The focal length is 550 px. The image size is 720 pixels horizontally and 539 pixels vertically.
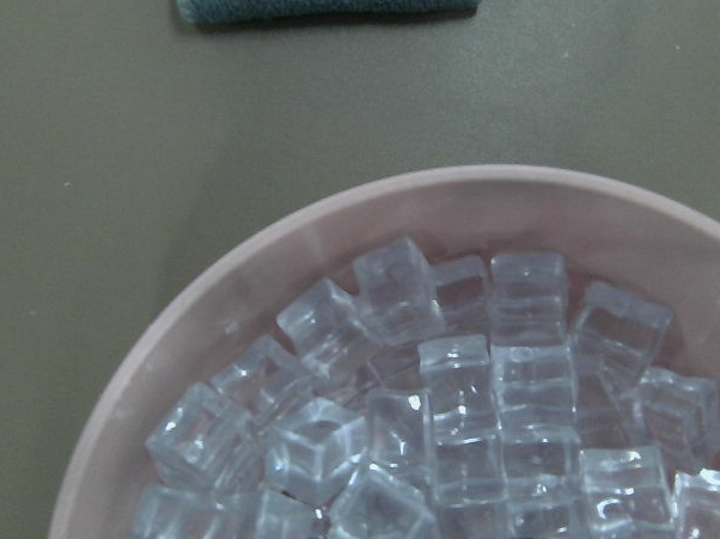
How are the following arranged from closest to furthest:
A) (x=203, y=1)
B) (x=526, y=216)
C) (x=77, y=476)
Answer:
(x=77, y=476), (x=526, y=216), (x=203, y=1)

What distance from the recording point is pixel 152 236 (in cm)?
22.7

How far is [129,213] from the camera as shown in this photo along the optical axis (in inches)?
8.97

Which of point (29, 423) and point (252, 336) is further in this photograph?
point (29, 423)

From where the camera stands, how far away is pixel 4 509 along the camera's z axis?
22.3 cm

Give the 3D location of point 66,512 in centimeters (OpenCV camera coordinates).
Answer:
(-7.7, 6.4, 14.6)

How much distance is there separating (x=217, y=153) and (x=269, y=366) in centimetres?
9.7

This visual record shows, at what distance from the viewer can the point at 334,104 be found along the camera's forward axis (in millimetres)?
228

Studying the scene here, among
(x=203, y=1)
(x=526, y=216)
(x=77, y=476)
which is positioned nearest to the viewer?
(x=77, y=476)

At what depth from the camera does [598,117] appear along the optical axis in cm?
22.6

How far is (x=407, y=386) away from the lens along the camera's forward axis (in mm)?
182

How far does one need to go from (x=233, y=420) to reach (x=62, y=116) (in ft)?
0.490

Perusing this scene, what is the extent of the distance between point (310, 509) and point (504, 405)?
68 mm

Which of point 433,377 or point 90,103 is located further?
point 90,103

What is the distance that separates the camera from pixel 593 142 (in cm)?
22.6

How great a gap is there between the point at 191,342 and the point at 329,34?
0.457ft

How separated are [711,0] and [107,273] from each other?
0.276 metres

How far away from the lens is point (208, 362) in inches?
7.00

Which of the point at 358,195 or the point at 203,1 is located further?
the point at 203,1

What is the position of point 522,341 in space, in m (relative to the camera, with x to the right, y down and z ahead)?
(0.053, 0.023, 0.180)

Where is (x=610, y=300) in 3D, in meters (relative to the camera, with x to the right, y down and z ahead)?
(0.083, 0.010, 0.182)

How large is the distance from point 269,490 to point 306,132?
0.137m

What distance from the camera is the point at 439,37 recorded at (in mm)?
229
